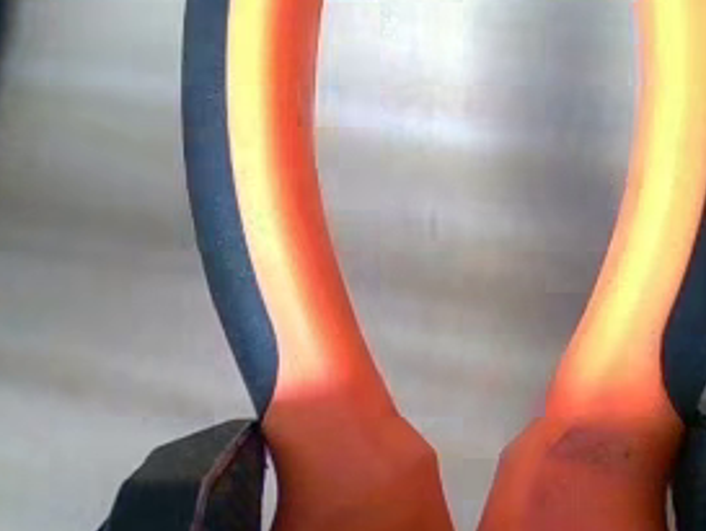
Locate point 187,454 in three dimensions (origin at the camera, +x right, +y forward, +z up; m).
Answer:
(-0.014, 0.086, -0.016)

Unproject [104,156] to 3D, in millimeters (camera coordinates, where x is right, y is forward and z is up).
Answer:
(-42, 174, 18)

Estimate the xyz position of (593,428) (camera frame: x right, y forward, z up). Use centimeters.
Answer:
(2.1, 8.6, -1.4)

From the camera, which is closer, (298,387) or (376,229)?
(298,387)

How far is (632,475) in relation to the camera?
0.282 feet

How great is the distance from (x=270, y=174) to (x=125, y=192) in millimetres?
84

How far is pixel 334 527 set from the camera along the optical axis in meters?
0.090

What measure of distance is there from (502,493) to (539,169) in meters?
0.066

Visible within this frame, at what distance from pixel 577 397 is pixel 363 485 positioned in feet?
0.067

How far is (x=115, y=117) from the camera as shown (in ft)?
0.575

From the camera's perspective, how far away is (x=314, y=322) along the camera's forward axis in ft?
0.299

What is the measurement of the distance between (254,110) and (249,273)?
15mm

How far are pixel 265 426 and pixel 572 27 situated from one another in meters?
0.083

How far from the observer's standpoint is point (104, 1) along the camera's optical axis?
182 mm

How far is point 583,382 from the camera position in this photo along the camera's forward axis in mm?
87

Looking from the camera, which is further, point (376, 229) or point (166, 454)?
point (376, 229)

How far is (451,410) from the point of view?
142 mm

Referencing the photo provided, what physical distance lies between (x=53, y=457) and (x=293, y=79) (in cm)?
9.6

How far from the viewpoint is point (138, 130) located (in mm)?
173

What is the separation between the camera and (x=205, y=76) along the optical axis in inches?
3.74
